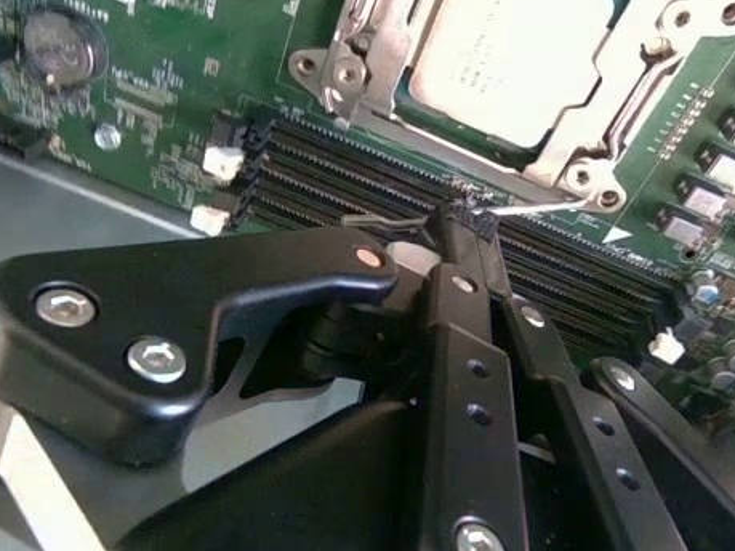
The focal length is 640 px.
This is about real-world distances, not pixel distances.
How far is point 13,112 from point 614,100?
7.06 inches

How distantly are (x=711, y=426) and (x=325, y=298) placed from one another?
7.05 inches

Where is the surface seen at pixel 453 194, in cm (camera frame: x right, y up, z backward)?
(2.6, 2.4, -18.8)

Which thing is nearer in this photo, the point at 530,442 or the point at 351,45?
the point at 530,442

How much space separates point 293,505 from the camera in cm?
6.8

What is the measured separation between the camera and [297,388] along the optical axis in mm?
111

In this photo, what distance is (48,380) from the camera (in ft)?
0.232

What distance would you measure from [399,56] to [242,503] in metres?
0.127

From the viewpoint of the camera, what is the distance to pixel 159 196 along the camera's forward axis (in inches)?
8.30

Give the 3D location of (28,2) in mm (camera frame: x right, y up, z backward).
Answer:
(-94, 76, -182)

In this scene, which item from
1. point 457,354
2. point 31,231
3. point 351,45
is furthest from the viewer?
point 31,231

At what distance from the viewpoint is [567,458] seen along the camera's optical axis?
0.087 meters

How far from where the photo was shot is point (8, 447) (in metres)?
0.075

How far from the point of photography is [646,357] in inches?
7.44

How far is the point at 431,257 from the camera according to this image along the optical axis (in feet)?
0.442

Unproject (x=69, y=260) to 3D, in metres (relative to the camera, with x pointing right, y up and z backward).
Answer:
(-0.038, 0.002, -0.083)

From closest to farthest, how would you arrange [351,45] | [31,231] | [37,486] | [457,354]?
[37,486] < [457,354] < [351,45] < [31,231]

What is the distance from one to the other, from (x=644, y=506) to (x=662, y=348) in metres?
0.119

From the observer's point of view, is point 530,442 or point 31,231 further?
point 31,231

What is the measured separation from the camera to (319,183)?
0.629 ft

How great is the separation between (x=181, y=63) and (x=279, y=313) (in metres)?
0.114

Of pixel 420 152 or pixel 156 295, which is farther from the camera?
pixel 420 152

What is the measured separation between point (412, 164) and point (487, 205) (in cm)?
2.6
